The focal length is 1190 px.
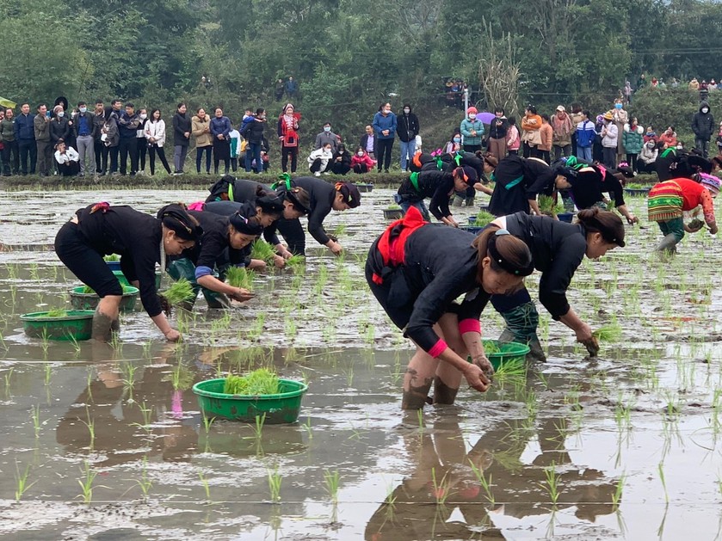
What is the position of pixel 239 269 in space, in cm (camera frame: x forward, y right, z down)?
(971, -99, -1)

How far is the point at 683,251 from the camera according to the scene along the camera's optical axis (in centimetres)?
1404

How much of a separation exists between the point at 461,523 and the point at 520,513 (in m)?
0.28

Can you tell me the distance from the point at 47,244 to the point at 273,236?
13.8 ft

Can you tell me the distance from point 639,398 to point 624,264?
6234 mm

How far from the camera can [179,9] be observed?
50.3m

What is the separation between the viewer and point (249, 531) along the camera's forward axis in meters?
4.46

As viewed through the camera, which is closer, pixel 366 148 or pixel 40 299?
pixel 40 299

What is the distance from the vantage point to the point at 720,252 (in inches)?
548

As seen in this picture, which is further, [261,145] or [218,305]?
[261,145]

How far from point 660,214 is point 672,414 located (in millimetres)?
7110

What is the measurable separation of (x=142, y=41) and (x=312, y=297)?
133 ft

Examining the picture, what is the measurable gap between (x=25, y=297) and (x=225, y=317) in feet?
7.38

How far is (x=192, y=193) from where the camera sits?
77.4 feet

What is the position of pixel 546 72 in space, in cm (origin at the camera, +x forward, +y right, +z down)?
(4619, 723, -769)

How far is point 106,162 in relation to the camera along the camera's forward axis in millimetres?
26123

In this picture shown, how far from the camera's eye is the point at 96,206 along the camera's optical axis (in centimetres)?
814

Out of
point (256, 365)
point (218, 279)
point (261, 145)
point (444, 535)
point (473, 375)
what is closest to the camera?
point (444, 535)

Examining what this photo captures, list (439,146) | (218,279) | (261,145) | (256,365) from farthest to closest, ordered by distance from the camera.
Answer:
(439,146), (261,145), (218,279), (256,365)

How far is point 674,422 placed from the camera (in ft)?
20.2

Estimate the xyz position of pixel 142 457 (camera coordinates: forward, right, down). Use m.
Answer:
(5.46, -1.00, 0.86)

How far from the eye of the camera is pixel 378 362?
7.79 meters

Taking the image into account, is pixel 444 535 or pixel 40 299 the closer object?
pixel 444 535
